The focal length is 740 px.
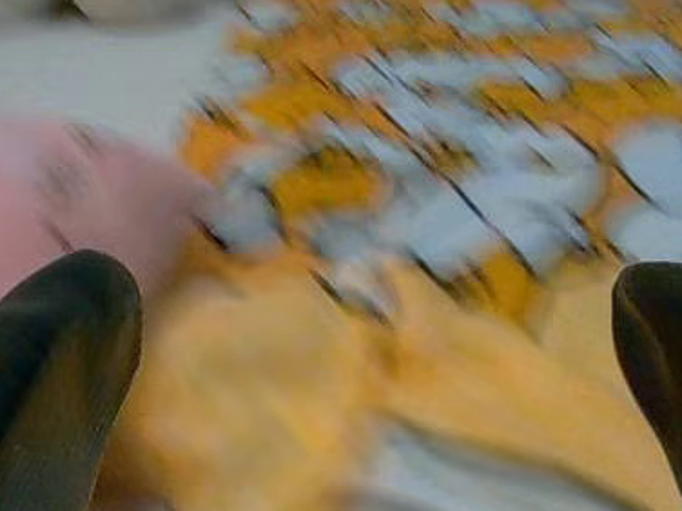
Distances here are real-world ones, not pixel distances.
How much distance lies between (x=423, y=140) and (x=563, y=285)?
0.233 m

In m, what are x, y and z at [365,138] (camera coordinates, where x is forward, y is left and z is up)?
(0.616, -0.020, 0.098)

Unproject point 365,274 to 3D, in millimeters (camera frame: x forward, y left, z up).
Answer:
(370, -12, -10)

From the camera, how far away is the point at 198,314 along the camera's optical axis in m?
0.335

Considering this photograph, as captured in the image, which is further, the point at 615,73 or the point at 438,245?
the point at 615,73

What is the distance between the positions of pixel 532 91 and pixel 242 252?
40.4 centimetres

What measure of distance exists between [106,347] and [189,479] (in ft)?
0.617

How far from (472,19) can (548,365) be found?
2.498 ft

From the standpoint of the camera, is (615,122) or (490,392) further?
(615,122)

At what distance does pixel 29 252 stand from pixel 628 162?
18.02 inches

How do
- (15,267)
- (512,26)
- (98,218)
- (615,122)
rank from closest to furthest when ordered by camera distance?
(15,267) < (98,218) < (615,122) < (512,26)

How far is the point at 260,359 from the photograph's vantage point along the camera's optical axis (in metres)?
0.311

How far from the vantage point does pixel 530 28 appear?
936mm

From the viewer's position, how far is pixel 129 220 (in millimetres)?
340

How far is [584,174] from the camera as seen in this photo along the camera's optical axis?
55.0cm

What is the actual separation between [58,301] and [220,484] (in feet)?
0.648

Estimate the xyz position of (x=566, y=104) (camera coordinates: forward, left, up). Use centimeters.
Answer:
(69.7, -21.3, 14.3)

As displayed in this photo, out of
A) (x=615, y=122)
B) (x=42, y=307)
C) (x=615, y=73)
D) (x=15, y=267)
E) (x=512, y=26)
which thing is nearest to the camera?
(x=42, y=307)

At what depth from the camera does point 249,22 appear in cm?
96.9

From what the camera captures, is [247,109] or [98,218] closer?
[98,218]

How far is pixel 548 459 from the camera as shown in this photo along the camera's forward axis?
253 mm

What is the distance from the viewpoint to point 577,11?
3.295 feet

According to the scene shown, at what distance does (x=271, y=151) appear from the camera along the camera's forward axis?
596 millimetres
